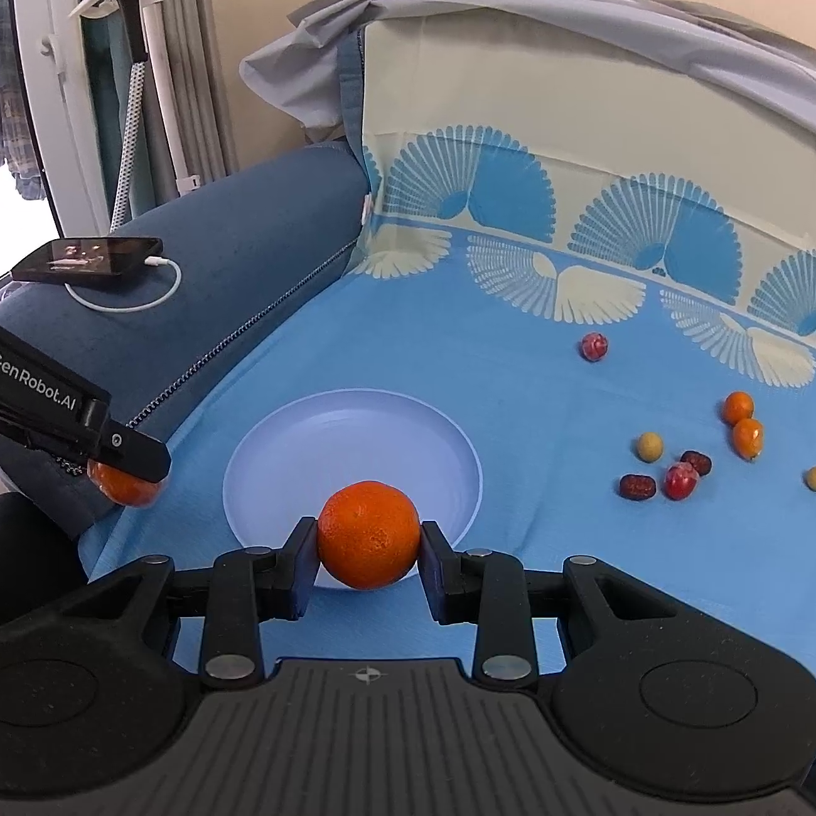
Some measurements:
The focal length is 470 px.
The width across the bare orange near column 368, row 525 works out to 2.9 centimeters.
The 3D distance between the red fruit near column 681, row 477 and the plate near column 322, row 443 comes to 30.9 centimeters.
In the comparison between the red fruit near column 681, row 477 and the bare orange near column 368, row 525, the closer to the camera is the bare orange.
